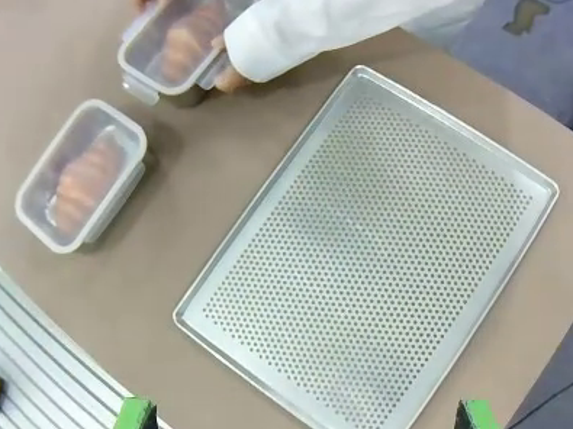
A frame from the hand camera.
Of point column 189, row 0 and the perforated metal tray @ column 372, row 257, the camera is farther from point column 189, row 0.
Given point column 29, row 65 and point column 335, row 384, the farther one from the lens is point column 29, row 65.
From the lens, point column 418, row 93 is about 658 mm away.
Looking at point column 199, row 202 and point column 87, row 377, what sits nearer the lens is point column 199, row 202.
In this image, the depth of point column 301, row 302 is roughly 615 mm.
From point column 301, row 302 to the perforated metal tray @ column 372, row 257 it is 100 mm.
